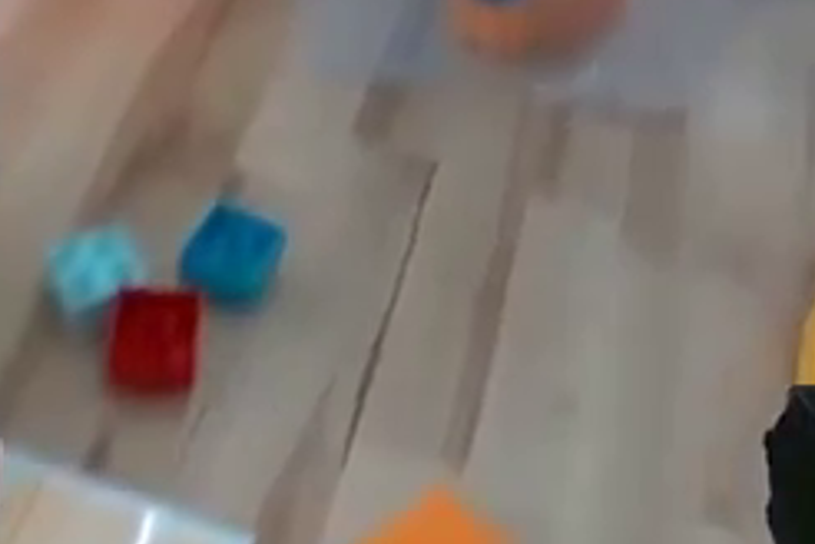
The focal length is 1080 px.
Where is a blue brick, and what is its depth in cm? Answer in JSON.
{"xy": [236, 243], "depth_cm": 42.5}
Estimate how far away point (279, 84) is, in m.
0.524
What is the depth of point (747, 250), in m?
0.492
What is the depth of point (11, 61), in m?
0.511
